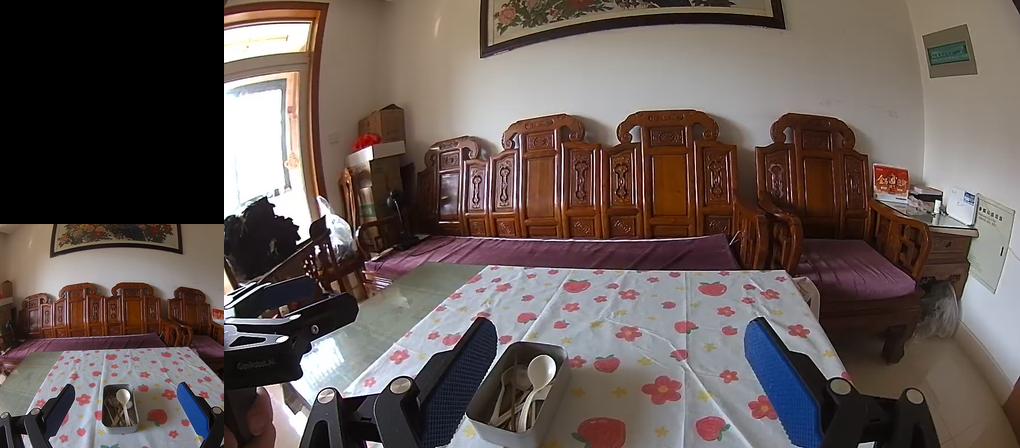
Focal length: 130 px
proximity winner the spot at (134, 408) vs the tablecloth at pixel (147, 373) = the spot at (134, 408)
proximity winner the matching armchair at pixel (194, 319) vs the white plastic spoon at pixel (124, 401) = the white plastic spoon
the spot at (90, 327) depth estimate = 1.59 m
